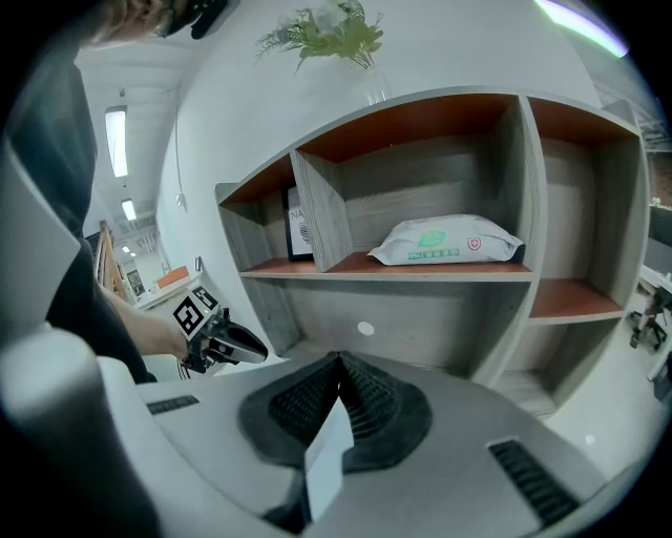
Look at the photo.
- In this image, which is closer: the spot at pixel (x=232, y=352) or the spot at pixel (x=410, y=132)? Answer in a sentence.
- That's the spot at pixel (x=410, y=132).
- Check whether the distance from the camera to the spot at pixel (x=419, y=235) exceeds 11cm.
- yep
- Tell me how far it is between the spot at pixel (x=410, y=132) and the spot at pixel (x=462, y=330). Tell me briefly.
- Close to 41.8cm.
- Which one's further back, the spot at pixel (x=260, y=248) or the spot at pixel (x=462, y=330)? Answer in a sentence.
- The spot at pixel (x=260, y=248) is further away.
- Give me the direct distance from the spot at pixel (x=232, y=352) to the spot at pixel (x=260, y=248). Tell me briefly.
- roughly 34.3cm
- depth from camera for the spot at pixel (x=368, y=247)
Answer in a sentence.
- I'd say 34.9cm.
